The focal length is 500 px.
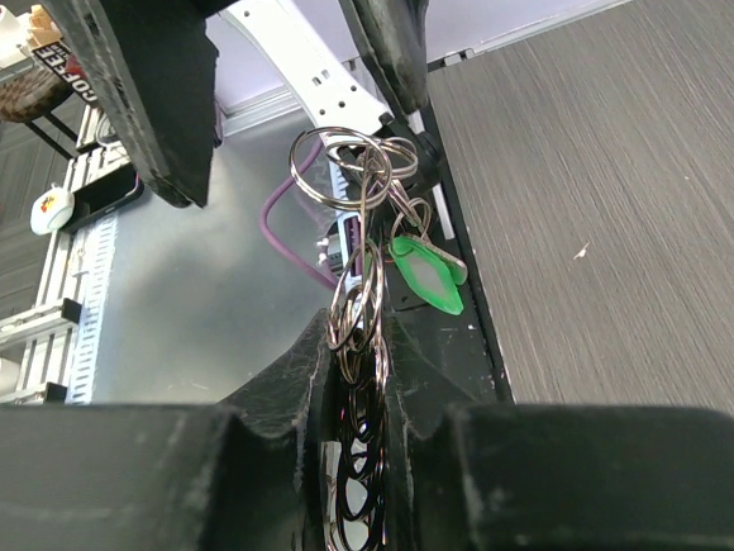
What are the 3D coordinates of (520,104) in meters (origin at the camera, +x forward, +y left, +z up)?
(0.585, -0.184, 0.204)

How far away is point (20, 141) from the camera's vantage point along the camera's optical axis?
2.560m

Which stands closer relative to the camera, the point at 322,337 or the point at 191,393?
the point at 322,337

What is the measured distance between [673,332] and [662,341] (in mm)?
12

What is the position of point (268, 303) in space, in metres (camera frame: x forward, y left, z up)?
(0.571, 0.113, -0.032)

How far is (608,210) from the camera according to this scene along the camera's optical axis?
489 mm

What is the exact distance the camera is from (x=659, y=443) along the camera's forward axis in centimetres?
3.3

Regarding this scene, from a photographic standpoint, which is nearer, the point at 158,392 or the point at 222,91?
the point at 158,392

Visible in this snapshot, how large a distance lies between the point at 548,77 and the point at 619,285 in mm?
282

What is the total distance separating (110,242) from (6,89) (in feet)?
3.243

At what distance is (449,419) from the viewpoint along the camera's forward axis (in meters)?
0.040

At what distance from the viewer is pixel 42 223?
2.374 ft

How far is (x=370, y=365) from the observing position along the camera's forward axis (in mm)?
114

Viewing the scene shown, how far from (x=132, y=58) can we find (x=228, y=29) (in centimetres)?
61.4

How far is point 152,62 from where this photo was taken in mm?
111

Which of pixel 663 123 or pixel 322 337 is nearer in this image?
pixel 322 337

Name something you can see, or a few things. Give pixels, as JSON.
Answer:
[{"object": "green-headed key", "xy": [427, 272]}]

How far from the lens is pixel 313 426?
0.232 ft
